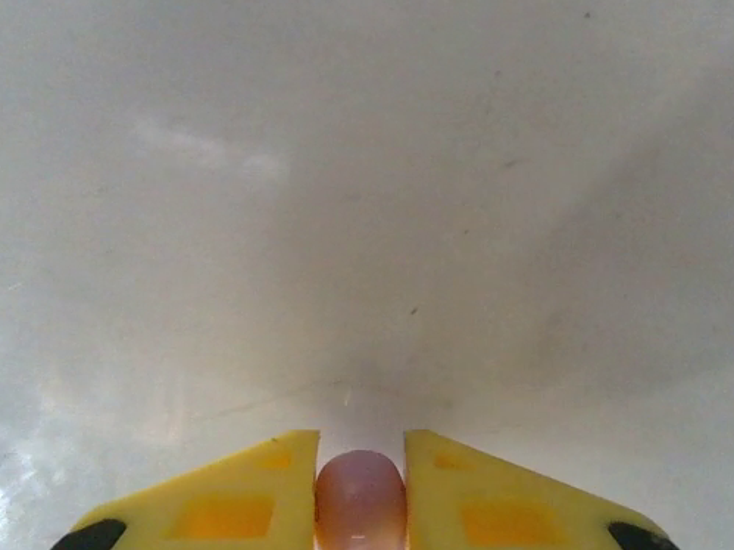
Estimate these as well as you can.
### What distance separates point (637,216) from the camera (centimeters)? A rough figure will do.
Roughly 7 centimeters from the viewpoint.

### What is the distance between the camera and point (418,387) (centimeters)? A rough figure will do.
10 centimeters, roughly.

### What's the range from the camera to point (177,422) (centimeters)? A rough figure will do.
Around 11 centimeters.

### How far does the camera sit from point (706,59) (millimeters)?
I'd estimate 62 millimeters.

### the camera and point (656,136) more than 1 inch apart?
yes

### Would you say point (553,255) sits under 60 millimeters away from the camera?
no

